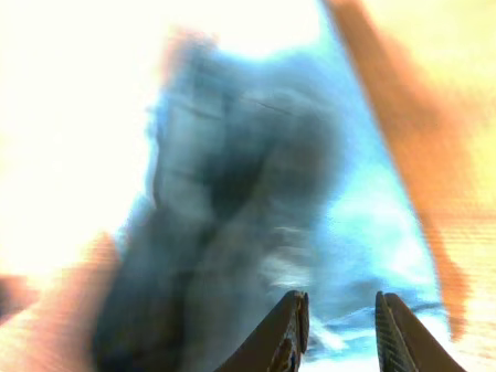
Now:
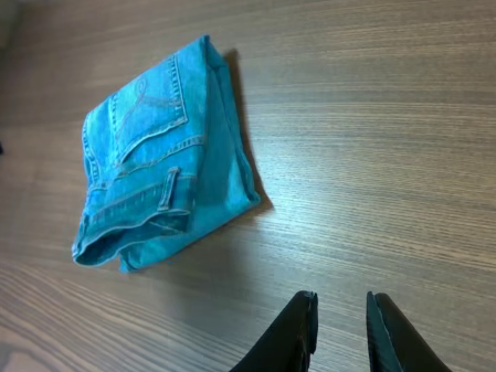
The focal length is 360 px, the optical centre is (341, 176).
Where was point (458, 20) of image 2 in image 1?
out of view
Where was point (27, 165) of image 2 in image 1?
out of view
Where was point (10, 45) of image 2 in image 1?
out of view
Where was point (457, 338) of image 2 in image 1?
out of view
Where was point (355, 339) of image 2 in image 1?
out of view
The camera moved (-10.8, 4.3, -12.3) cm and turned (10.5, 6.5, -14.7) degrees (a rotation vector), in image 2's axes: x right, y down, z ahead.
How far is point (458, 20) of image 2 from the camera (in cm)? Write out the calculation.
Match in image 1: out of view, so can't triangulate
Estimated depth ≈ 37.0 cm
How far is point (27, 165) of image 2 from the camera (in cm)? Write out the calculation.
Match in image 1: out of view, so can't triangulate
Estimated depth ≈ 60.3 cm
